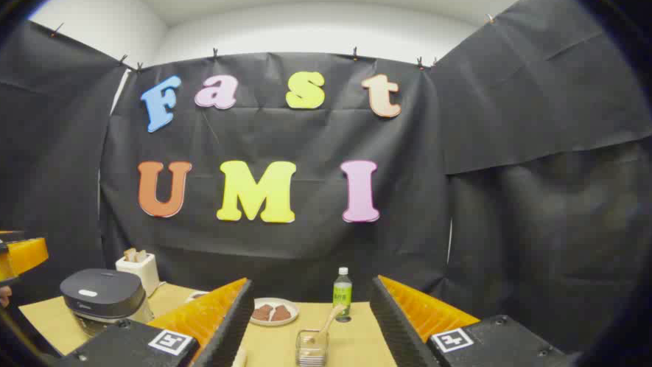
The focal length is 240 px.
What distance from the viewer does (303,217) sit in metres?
1.039

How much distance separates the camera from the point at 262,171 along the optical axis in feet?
3.530

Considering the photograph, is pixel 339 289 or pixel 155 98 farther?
pixel 155 98

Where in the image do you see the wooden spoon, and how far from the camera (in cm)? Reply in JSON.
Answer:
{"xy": [333, 314], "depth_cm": 51.0}

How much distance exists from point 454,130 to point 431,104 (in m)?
0.244

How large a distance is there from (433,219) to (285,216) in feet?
2.287

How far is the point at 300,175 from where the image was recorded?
1.088 meters

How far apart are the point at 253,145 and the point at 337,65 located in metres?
0.720

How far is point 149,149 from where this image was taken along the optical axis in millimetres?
989

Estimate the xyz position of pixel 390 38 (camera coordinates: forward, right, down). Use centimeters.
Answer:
(154.1, 55.7, -134.4)

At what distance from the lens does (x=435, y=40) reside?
157.9cm

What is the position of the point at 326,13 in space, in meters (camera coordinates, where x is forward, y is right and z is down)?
(1.598, 0.042, -1.737)

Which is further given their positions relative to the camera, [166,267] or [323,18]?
[323,18]

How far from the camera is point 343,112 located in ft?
3.771

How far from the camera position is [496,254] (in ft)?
2.349

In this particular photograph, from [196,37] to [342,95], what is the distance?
1.568 m

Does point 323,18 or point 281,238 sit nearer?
point 281,238

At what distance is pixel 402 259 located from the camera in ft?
3.338
